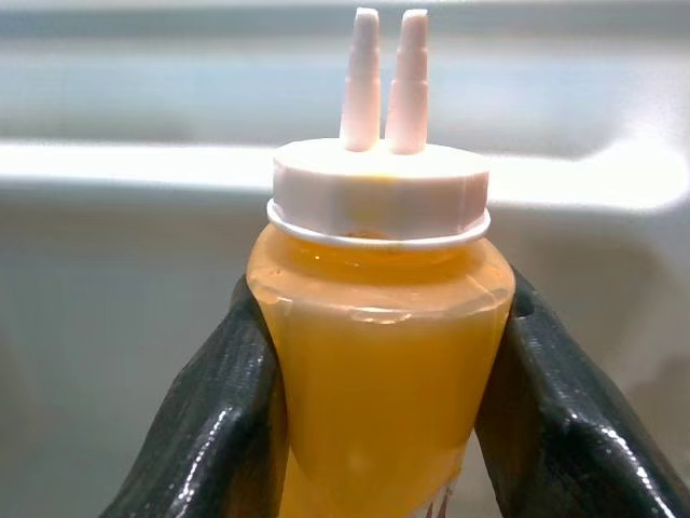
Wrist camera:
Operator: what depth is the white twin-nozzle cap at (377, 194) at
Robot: 58 mm
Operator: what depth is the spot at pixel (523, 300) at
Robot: 70 mm
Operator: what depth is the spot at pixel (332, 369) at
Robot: 62 mm
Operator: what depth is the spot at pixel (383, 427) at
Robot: 66 mm
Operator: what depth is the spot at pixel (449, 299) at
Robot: 61 mm
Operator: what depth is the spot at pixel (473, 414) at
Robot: 74 mm
